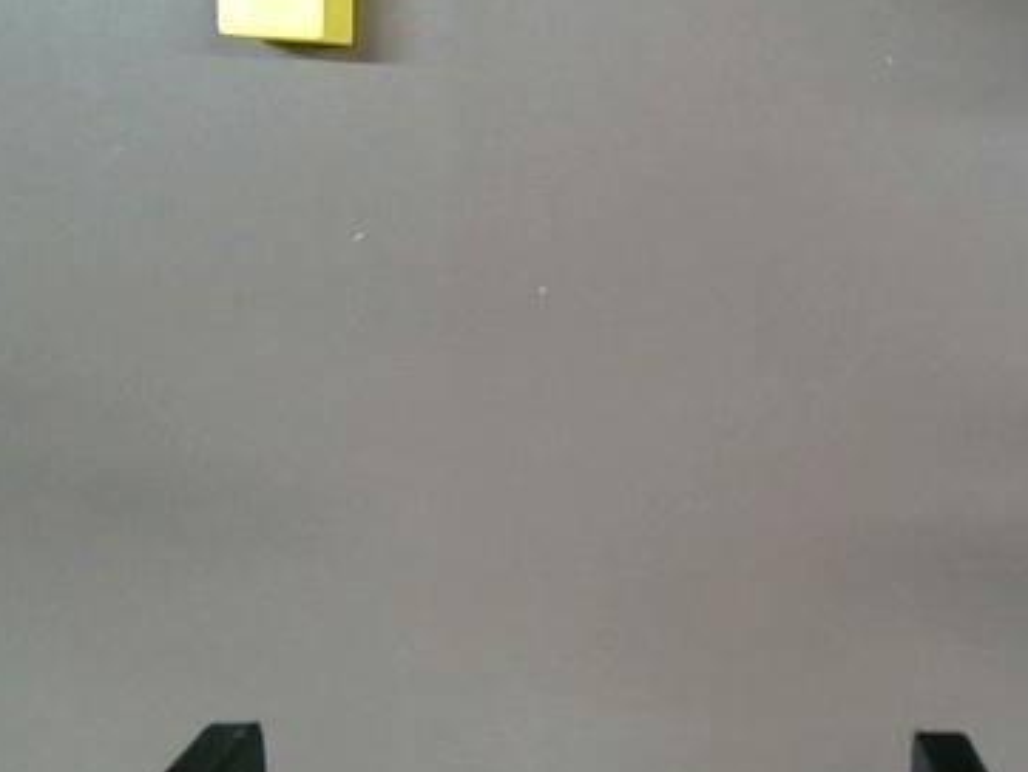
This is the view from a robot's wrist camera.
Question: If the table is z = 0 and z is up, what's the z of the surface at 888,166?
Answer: ~0.0 centimeters

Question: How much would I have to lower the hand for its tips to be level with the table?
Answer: ~41.6 centimeters

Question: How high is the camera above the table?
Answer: ~56.3 centimeters

